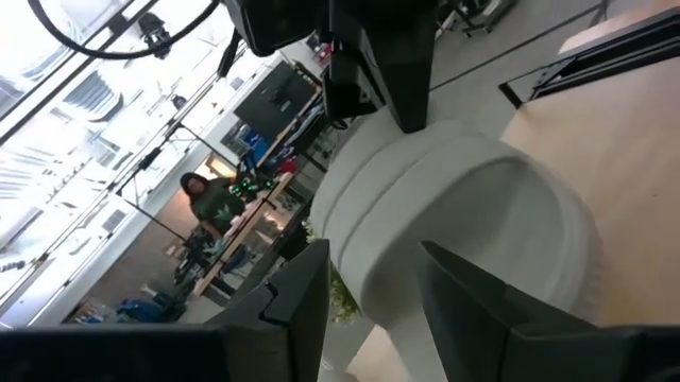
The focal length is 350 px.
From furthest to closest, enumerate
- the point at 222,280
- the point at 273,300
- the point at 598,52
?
the point at 222,280, the point at 598,52, the point at 273,300

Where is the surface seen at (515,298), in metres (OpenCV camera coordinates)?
(0.034, 0.021, 0.067)

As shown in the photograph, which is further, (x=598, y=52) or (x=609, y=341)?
(x=598, y=52)

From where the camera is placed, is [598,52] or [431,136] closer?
[431,136]

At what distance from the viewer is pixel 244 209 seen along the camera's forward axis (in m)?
3.386

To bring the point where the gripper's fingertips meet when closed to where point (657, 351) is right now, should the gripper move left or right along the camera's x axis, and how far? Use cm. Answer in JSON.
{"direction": "right", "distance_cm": 2.3}

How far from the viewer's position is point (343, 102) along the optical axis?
0.831 ft

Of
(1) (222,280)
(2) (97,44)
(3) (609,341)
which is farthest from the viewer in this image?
(1) (222,280)

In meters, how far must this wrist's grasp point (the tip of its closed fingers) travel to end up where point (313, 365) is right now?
0.039

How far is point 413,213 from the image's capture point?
0.438 feet

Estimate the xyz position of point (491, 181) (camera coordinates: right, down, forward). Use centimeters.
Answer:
(5.9, -0.5, 13.7)

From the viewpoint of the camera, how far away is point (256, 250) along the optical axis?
3241 mm

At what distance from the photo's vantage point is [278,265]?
3.109m

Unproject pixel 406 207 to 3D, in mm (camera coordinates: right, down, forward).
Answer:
(25, 5, 138)

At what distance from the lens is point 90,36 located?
2.266 meters

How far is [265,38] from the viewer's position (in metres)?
0.208

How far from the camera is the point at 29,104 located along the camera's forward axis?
2.176 m

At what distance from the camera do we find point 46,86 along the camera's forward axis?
220.3 cm

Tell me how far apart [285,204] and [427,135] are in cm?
312.4

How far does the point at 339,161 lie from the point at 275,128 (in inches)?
121.70

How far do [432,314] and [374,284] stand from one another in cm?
5.6

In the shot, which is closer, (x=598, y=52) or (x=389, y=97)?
(x=389, y=97)

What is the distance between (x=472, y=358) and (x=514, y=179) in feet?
0.298

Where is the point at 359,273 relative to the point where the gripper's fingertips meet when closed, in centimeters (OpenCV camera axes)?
(-0.3, 1.4, 3.7)

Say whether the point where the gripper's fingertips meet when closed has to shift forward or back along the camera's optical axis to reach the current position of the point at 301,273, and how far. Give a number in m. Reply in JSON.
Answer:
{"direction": "back", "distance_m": 0.029}

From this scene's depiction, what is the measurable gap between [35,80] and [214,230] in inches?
69.61
